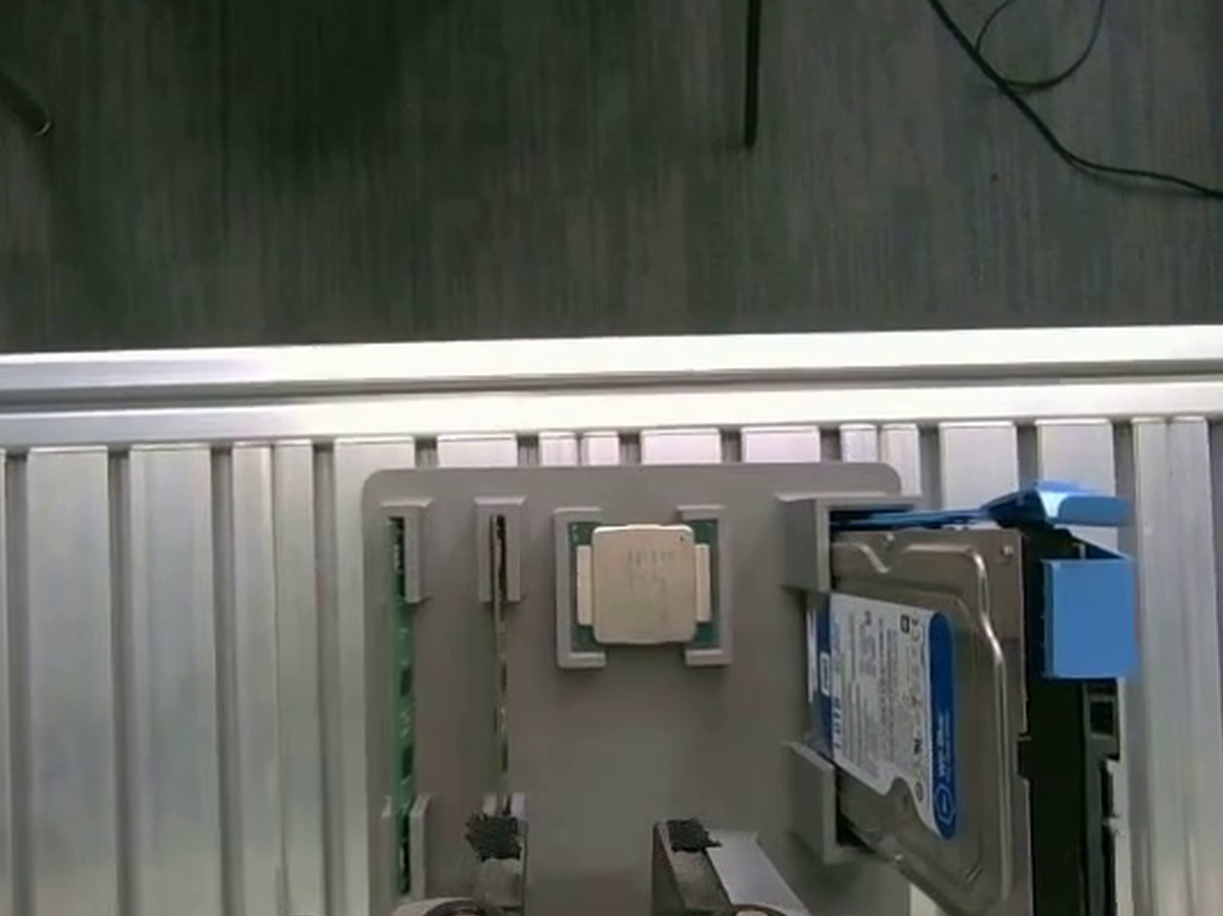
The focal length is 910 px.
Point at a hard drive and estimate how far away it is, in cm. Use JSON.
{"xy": [921, 653], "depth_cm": 24.5}
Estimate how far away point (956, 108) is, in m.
1.251
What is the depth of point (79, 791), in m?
0.344
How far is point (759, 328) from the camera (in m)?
1.223
